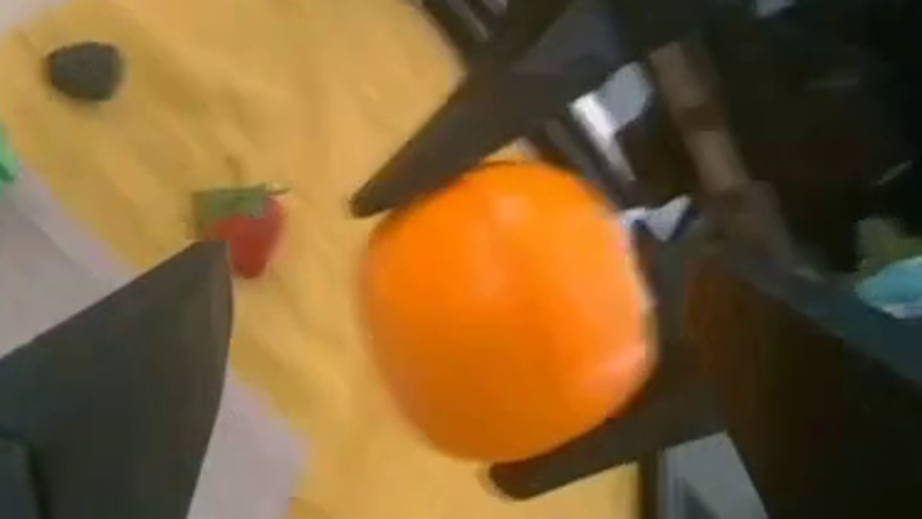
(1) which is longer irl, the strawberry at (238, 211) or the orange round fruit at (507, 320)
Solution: orange round fruit
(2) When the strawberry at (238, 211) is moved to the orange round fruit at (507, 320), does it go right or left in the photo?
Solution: right
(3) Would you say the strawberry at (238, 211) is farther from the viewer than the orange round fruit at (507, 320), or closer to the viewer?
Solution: farther
